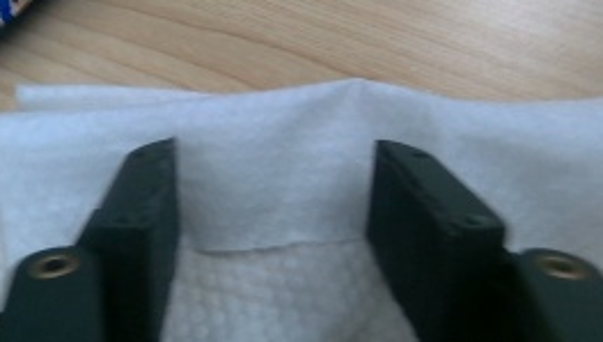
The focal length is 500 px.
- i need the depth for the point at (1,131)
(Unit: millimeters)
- 94 millimeters.
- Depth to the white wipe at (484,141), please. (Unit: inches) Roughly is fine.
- Somewhere near 4 inches.
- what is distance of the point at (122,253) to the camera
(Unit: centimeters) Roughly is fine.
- Looks like 7 centimeters.
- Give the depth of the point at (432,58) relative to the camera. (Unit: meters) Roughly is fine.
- 0.14 meters from the camera.
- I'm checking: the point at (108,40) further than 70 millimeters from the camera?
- Yep
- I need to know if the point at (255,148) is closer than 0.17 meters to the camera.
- Yep
